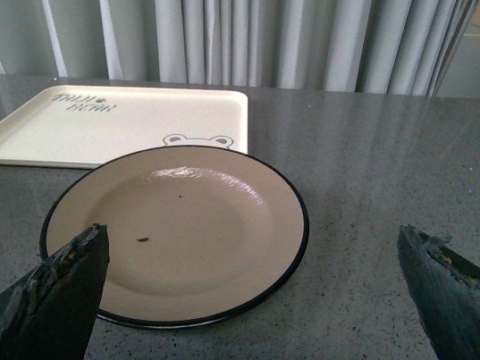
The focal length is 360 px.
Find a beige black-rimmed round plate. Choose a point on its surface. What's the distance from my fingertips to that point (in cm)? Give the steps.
Where the fingertips would meet: pixel (244, 235), depth ≈ 10.0 cm
Beige black-rimmed round plate: pixel (207, 224), depth ≈ 34.4 cm
Forward = object depth - fingertip depth = 34.4 - 10.0 = 24.4 cm
Right of the fingertips ≈ -1.6 cm
Down from the fingertips ≈ 4.4 cm
Straight-line distance = sqrt(forward^2 + right^2 + down^2) = sqrt(24.4^2 + (-1.6)^2 + 4.4^2) = 24.8 cm
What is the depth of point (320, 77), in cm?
72.8
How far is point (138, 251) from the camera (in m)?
0.323
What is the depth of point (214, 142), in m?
0.515
